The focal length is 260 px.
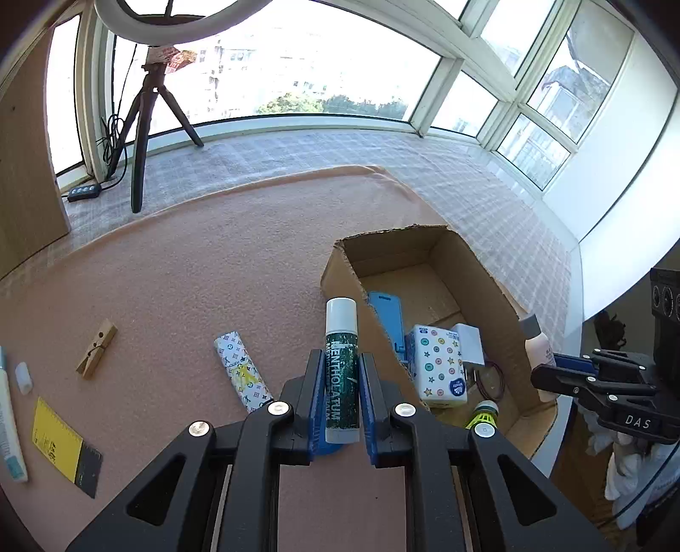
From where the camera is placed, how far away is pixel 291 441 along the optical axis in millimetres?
69

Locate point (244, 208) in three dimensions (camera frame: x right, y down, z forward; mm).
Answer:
(-122, -102, 302)

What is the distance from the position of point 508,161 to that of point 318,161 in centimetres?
129.6

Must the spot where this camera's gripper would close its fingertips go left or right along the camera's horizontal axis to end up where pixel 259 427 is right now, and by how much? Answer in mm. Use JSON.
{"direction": "left", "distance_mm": 25}

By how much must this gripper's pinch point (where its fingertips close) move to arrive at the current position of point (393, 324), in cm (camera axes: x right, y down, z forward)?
(5.1, 0.0, 12.3)

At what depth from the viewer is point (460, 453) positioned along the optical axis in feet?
0.20

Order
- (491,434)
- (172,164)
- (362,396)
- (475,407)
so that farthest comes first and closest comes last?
(172,164) > (475,407) > (362,396) > (491,434)

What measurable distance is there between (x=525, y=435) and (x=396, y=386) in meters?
0.23

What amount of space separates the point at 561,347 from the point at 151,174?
0.78 metres

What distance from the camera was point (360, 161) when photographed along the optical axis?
48.1 cm

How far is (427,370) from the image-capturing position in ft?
0.69

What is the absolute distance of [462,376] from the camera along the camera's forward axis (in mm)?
217

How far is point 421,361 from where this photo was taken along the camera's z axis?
0.22m

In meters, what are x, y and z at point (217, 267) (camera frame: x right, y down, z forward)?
(-0.126, -0.023, 0.244)

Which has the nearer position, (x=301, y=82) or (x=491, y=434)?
(x=491, y=434)

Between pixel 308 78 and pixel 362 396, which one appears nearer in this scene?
pixel 362 396

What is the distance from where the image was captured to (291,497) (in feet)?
0.49

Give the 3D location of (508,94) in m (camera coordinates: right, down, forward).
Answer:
(0.826, -0.969, 0.820)

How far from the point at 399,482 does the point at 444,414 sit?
79 millimetres

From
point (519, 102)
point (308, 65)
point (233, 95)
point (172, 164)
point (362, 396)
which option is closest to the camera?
point (362, 396)

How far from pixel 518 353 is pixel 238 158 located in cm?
49.2

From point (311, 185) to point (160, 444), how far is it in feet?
1.22

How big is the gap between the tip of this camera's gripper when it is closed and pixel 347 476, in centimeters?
12.1

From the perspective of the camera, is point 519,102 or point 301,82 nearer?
point 301,82

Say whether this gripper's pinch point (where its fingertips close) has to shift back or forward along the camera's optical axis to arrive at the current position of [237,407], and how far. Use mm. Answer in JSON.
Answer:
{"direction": "forward", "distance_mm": 48}

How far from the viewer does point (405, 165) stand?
0.54m

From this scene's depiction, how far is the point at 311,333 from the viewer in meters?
0.24
